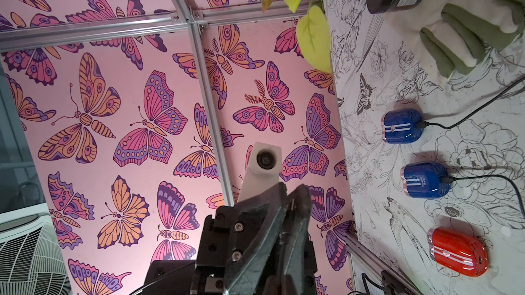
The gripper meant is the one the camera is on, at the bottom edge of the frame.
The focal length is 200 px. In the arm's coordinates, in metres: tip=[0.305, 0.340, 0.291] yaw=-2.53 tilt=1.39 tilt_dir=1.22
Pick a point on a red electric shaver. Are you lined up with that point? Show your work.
Red electric shaver: at (458, 256)
Where the gripper would land if lowered vertically: right of the image
Offset right in the image: about 0.013 m, after correcting for the viewing angle (in raw pixels, the point is left of the landing spot)
Offset up in the image: about -0.187 m
Image right, in the arm's axes = (cos(yaw), sin(yaw)) = (cos(-2.53), sin(-2.53)) = (-0.819, -0.574)
Image up, in the arm's axes = (-sin(yaw), cos(yaw)) = (0.574, -0.819)
Move = offset right * image right + offset up * image up = 0.013 * (-0.819, -0.574) + (-0.187) * (0.574, -0.819) = (-0.118, 0.146) m
Target = tip + move = (0.305, 0.340) + (-0.118, 0.146) = (0.187, 0.486) m
Length of the move = sqrt((-0.118)^2 + 0.146^2) = 0.188 m
Lined up (within 0.02 m)? 0.188 >= 0.02, so no
